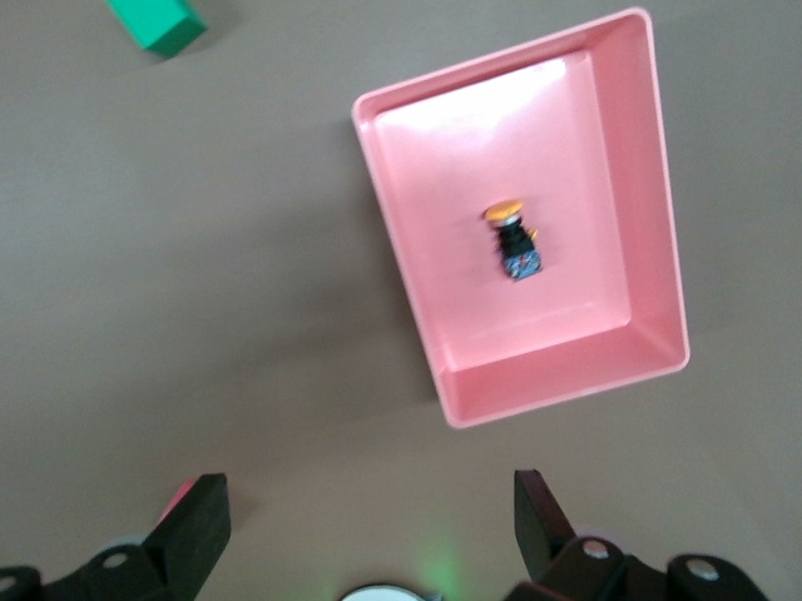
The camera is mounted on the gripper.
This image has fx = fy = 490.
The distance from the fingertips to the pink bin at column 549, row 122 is 43.1 centimetres.
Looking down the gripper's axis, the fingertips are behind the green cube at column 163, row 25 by 28.2 centimetres.
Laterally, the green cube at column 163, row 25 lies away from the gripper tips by 19.3 centimetres to the left.
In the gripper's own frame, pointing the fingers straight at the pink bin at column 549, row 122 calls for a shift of 16.0 centimetres to the right and 20.3 centimetres up.
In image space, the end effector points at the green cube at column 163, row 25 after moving up.
